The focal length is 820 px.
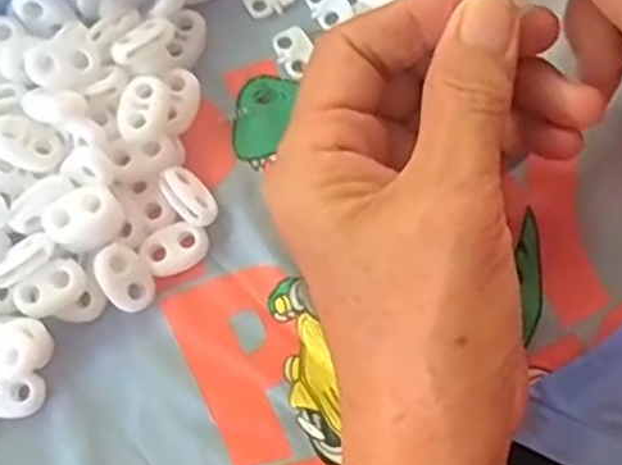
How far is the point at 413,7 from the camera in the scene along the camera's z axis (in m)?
0.223

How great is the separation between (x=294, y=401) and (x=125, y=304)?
0.202 ft

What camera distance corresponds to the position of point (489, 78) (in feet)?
0.683

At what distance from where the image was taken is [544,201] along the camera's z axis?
10.67 inches

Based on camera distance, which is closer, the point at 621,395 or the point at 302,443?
the point at 302,443

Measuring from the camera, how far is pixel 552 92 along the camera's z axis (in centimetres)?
22.7

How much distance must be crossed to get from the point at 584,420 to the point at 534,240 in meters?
0.144

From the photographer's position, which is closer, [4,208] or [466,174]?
[466,174]

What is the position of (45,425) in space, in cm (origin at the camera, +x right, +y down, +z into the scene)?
(-8.2, 6.0, 25.3)

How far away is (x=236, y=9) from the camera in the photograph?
0.958 feet

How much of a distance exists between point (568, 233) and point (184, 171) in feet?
0.421

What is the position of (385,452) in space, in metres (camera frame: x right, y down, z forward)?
(0.019, 0.055, 0.203)

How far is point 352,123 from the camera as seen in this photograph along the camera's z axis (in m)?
0.220

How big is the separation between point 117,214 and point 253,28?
84mm

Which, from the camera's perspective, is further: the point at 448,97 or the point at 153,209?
the point at 153,209

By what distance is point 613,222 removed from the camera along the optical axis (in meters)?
0.267

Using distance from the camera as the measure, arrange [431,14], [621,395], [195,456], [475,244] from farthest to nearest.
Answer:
[621,395] > [195,456] > [431,14] > [475,244]

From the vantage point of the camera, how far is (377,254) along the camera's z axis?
0.663 ft

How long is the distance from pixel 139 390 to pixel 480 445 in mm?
111

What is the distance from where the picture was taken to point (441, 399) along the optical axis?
0.644ft

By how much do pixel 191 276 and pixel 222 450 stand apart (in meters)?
0.057

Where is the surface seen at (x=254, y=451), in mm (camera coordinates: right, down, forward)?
(-17, 67, 247)

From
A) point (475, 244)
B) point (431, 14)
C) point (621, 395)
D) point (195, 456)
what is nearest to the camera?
point (475, 244)
